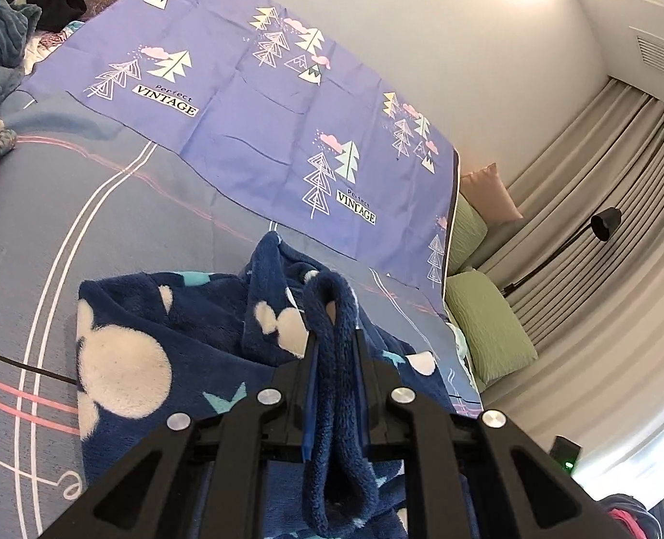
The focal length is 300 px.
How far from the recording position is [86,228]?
21.0 centimetres

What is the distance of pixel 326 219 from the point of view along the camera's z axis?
0.73 metres

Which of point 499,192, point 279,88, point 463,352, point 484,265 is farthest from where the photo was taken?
point 484,265

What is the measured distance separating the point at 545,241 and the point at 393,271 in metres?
0.98

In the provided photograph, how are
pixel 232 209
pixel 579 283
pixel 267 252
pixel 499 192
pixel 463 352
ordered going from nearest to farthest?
pixel 267 252 < pixel 232 209 < pixel 463 352 < pixel 579 283 < pixel 499 192

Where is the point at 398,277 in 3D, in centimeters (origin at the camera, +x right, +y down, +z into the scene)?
(20.6, 2.5, 90.8)

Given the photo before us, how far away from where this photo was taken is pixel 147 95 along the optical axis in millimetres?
462

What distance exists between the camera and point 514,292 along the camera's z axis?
4.217 feet

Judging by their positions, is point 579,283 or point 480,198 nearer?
point 579,283

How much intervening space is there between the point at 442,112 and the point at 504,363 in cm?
112.2

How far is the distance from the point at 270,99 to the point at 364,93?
0.41 m

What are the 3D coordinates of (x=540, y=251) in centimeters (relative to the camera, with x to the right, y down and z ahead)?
(107.0, -8.6, 125.2)

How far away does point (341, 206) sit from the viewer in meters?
0.79

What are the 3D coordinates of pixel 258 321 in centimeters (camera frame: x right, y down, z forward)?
(-6.0, 4.3, 23.8)

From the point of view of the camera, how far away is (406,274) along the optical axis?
3.117ft

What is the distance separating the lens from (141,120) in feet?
1.42

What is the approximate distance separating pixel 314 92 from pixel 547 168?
140.4cm

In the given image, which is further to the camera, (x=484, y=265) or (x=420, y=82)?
(x=484, y=265)

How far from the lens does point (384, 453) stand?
64mm

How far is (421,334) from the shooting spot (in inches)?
24.13

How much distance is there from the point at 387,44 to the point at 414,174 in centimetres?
56.8

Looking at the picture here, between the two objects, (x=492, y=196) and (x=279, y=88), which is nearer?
(x=279, y=88)

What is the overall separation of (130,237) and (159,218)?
0.213 feet
